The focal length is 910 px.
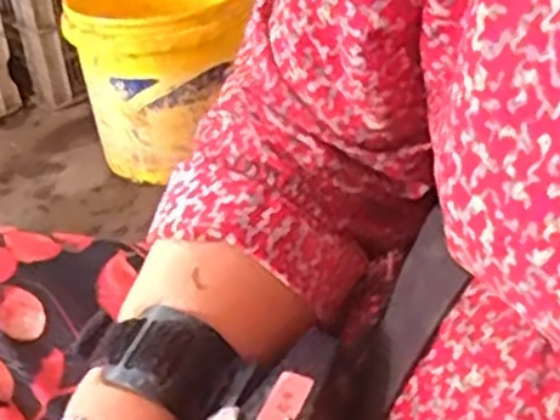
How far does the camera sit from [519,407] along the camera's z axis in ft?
0.939

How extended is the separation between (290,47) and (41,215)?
4.164 ft

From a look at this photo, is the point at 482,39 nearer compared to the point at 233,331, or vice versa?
the point at 482,39

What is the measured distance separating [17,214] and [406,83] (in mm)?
1326

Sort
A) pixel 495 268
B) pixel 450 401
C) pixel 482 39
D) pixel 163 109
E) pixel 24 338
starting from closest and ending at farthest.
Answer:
pixel 482 39
pixel 495 268
pixel 450 401
pixel 24 338
pixel 163 109

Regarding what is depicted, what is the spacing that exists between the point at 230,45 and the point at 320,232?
0.926 meters

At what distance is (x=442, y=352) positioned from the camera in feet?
1.047

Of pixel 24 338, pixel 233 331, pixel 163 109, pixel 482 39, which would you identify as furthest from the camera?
pixel 163 109

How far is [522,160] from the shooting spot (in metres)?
0.236

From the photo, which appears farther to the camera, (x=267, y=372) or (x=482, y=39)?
(x=267, y=372)

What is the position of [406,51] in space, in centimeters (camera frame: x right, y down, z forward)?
(4.2, -5.3, 30.7)

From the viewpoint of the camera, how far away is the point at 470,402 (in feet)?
0.983

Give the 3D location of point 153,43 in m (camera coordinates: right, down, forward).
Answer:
(-0.168, -0.222, 1.209)

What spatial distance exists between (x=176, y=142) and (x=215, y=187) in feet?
3.157

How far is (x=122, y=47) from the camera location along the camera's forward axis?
1226 millimetres

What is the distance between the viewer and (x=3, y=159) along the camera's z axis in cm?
160.0

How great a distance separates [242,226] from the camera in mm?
345

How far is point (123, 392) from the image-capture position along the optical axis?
317 millimetres

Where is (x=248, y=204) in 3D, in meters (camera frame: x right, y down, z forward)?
(-0.012, -0.002, 0.351)

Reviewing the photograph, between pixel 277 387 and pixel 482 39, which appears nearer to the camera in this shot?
pixel 482 39

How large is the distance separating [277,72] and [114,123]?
0.996 metres

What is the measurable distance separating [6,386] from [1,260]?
69 mm

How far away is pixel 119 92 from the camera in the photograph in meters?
1.289
